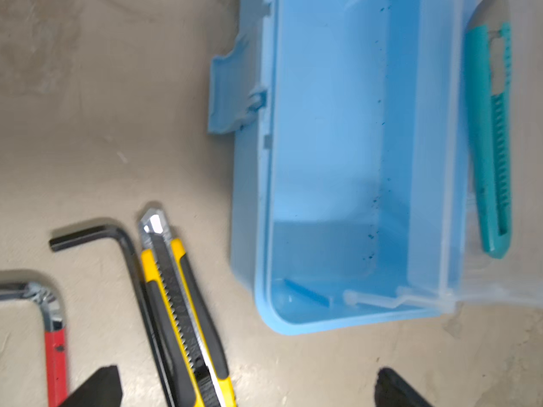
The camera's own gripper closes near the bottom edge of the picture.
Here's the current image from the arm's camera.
(1) Does the plain black hex key at pixel <113, 232> appear on the right-hand side relative to the gripper? (yes/no)
Solution: No
(2) How far to go forward till I'm level with the plain black hex key at pixel <113, 232>? Round it.
Solution: 11 centimeters
